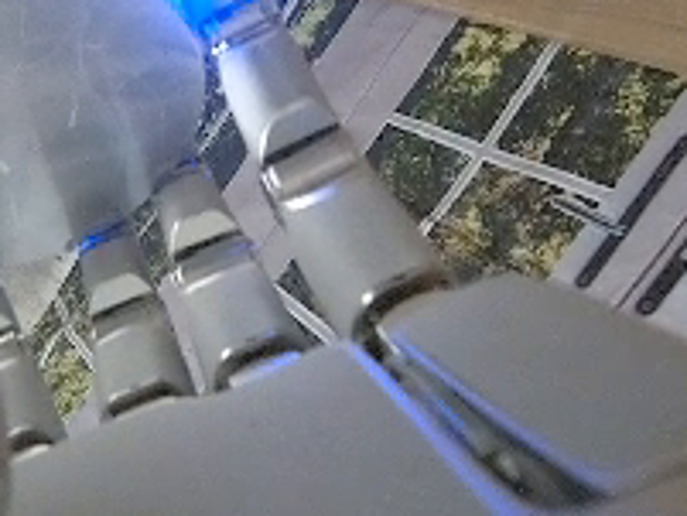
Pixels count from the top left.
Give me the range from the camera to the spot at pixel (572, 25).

It's roughly 671 millimeters from the lens.

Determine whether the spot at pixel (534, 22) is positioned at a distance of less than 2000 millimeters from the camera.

Yes

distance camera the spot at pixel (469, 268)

Close to 664 millimeters.

